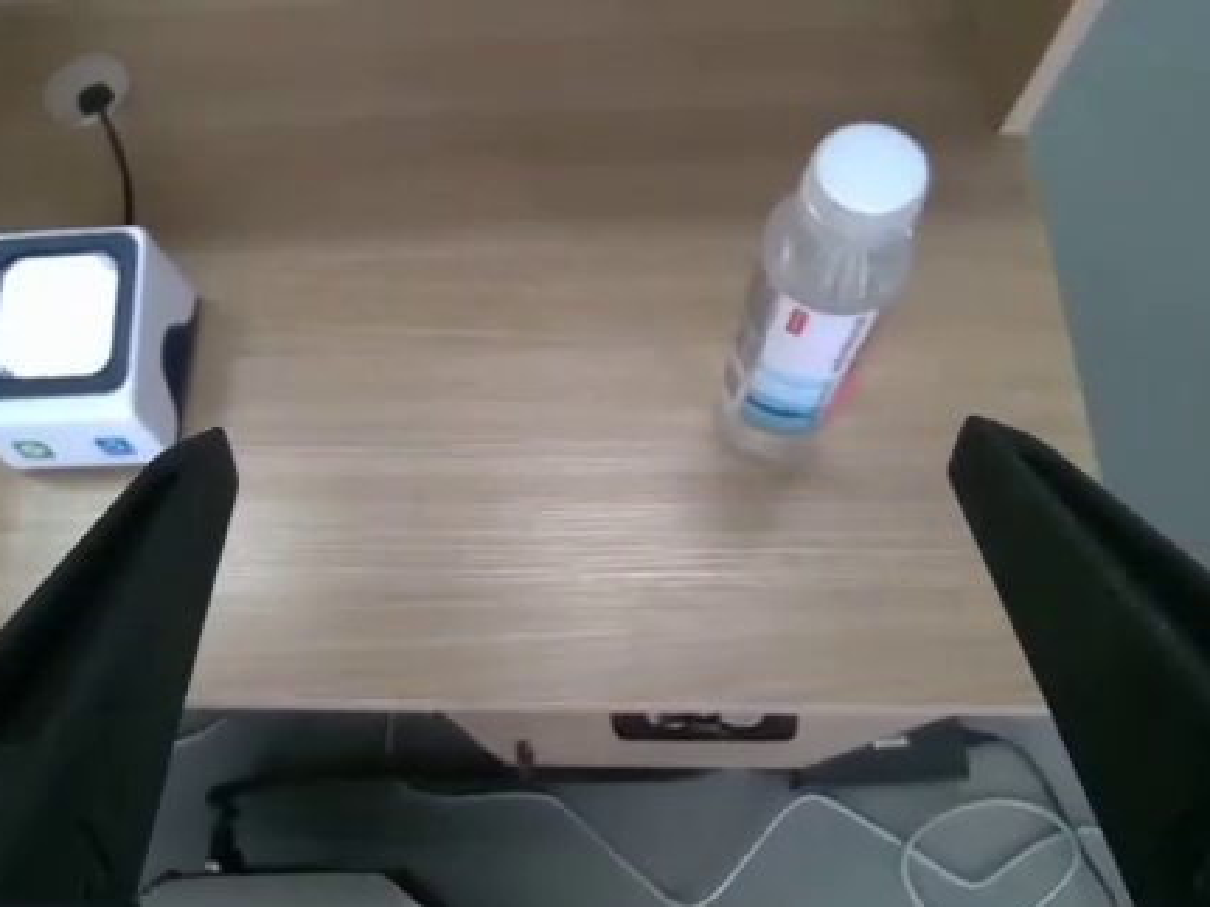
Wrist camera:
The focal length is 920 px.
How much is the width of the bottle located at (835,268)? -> ~4.7 centimetres
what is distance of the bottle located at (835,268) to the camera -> ~32.3 centimetres
